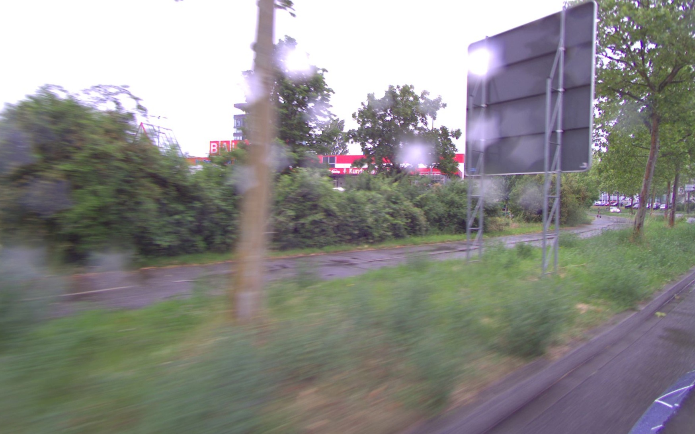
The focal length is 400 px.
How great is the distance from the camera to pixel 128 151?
354 inches

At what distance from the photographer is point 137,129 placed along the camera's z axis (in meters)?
10.3

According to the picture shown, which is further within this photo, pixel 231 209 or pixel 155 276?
pixel 231 209

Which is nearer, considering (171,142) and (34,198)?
(34,198)

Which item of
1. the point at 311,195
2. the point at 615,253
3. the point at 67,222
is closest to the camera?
the point at 67,222

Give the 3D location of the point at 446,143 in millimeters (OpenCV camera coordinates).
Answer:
(5801, -4168, 22963)

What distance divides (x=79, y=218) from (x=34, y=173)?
44.6 inches

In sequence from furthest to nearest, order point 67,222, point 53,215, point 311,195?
point 311,195, point 67,222, point 53,215

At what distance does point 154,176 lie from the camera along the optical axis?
32.8 ft

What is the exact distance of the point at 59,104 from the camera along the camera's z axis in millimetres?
8355

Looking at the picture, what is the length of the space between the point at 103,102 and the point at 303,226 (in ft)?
19.9

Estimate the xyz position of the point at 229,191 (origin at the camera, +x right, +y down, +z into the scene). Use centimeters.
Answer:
(-326, -70, 1100)

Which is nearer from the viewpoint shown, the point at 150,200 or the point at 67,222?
the point at 67,222

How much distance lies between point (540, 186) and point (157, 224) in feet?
87.6

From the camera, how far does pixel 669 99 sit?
42.3ft

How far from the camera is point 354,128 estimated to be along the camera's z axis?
24.4 metres

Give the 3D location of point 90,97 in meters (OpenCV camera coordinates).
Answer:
(-6.15, -2.75, 9.44)

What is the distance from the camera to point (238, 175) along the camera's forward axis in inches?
424

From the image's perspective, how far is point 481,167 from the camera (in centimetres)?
928

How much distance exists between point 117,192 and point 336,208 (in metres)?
6.20

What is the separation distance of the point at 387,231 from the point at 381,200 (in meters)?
1.34

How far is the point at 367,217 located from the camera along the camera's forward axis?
13714mm

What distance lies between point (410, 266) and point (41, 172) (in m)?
7.63
